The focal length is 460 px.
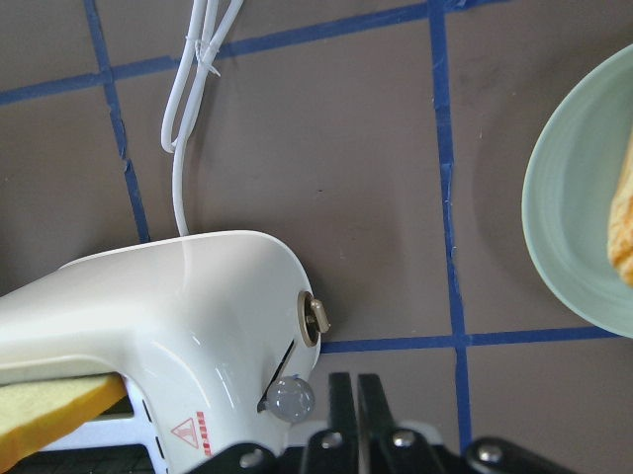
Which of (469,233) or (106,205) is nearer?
(469,233)

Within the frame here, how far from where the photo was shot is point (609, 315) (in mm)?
315

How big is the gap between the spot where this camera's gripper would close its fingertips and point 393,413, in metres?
0.246

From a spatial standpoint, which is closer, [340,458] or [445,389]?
[340,458]

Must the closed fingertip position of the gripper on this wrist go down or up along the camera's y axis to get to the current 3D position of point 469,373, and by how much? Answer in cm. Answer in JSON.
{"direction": "down", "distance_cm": 5.1}

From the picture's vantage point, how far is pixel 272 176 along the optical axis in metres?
0.351

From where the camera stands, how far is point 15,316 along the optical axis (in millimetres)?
252

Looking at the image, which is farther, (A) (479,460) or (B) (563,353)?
(B) (563,353)

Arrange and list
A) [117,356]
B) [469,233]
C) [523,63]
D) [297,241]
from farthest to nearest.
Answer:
1. [297,241]
2. [469,233]
3. [523,63]
4. [117,356]

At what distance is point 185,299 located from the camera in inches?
9.26

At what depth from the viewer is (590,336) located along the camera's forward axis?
0.338 metres

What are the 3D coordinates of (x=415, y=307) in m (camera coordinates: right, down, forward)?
(0.075, 0.055, 0.357)

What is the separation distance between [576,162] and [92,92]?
0.357 metres

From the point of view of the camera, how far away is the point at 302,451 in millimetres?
116

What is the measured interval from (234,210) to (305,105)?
9.8cm

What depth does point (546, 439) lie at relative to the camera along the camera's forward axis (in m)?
0.366

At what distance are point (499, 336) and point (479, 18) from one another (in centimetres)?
22.7

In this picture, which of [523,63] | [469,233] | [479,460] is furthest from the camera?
[469,233]

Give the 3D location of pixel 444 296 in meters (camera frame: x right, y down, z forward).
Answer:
(0.096, 0.046, 0.351)

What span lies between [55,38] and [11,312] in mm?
218

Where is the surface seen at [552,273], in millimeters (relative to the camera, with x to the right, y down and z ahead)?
(160, 25, 314)

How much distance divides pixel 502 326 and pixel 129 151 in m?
0.321

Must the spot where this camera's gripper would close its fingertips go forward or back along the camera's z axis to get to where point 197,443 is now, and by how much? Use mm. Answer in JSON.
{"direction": "forward", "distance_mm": 63}

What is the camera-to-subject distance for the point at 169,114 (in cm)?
34.7

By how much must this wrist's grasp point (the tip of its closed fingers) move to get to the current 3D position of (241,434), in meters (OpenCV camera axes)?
(-0.049, 0.038, 0.063)

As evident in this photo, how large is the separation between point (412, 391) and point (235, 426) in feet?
0.646

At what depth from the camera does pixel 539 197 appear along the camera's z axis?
1.009 ft
